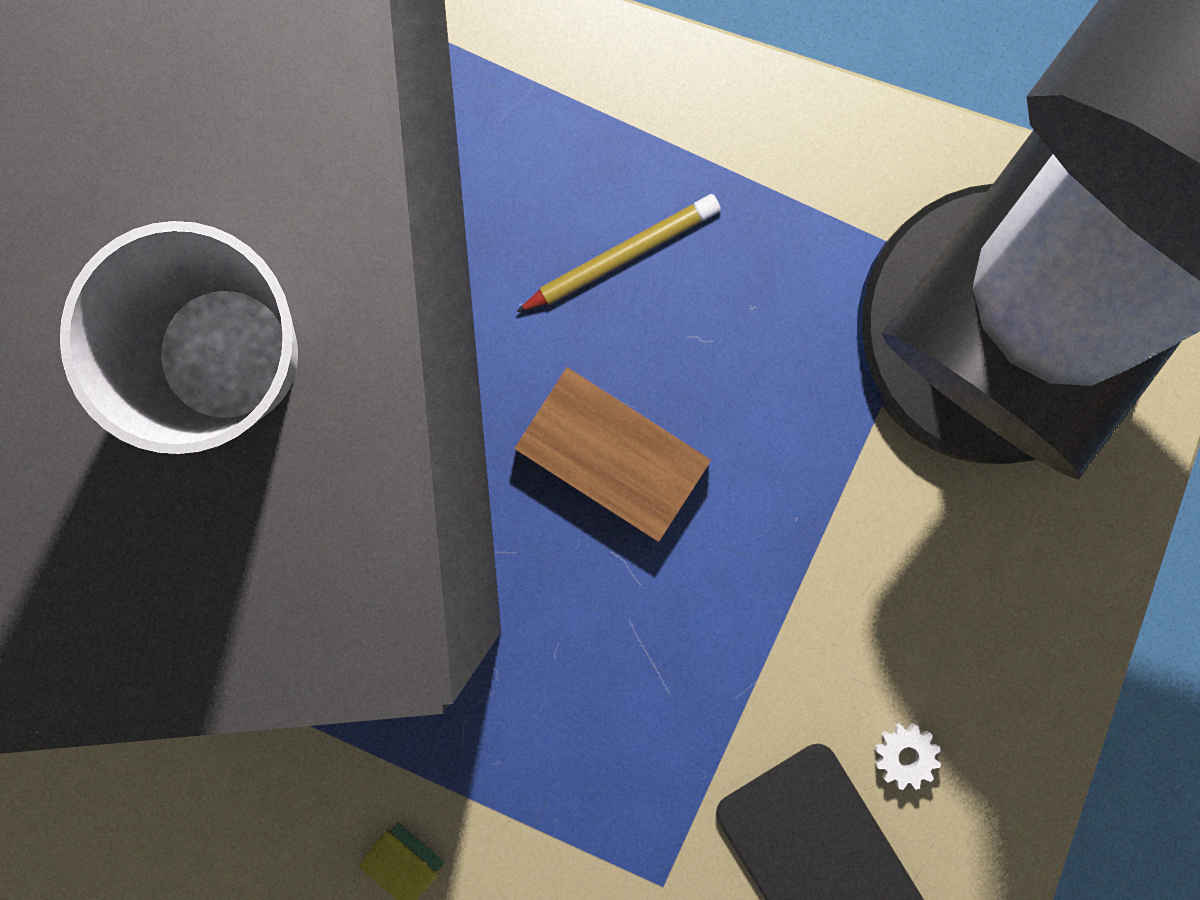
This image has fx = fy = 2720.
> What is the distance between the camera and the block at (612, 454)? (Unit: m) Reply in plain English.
Somewhere near 1.4m.
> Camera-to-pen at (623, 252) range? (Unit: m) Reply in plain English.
1.4m.
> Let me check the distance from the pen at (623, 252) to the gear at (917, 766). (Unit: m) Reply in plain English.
About 0.3m.
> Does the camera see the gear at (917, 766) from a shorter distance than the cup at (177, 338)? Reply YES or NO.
NO
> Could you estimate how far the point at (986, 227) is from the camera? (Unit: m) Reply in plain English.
Around 1.2m.
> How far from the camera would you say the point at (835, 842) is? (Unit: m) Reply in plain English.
Maybe 1.4m.
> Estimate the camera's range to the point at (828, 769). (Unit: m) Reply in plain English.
I'd say 1.4m.
